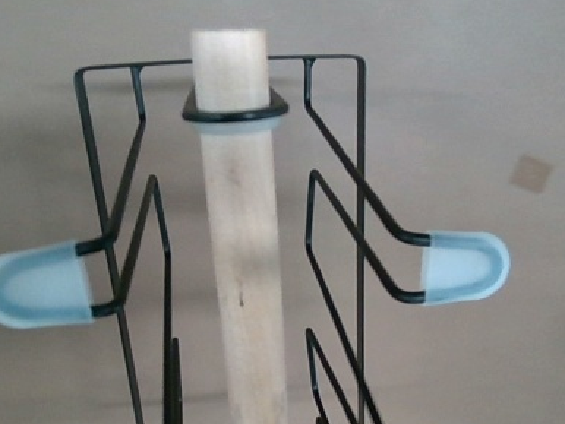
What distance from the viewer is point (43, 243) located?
15.43 inches

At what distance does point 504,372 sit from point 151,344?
29.7cm

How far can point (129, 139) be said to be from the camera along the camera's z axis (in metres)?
0.382

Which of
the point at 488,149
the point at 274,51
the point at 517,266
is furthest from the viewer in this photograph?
the point at 517,266

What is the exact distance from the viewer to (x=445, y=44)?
39.4cm

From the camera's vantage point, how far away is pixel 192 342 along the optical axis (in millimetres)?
426

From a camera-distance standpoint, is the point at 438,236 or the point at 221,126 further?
the point at 438,236

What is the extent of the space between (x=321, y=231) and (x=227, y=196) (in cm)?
30.2

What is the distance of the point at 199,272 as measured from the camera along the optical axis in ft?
1.352

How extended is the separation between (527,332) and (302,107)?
0.271 m

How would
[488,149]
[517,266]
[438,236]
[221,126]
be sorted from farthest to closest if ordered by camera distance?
[517,266]
[488,149]
[438,236]
[221,126]

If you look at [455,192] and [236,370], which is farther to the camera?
[455,192]

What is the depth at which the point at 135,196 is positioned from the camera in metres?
0.392

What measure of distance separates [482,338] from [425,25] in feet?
0.827

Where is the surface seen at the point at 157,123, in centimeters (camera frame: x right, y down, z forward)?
(-8.2, -5.7, 38.1)

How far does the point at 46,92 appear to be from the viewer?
1.206ft

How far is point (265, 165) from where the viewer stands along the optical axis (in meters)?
0.114

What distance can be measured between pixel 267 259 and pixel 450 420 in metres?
0.426

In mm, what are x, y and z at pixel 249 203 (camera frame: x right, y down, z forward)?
(-6, -1, 114)

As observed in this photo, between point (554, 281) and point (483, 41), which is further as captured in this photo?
point (554, 281)

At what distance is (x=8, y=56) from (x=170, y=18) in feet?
0.333

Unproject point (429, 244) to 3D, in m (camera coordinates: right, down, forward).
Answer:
(0.039, 0.009, 0.147)

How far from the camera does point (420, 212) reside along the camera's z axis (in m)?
0.423
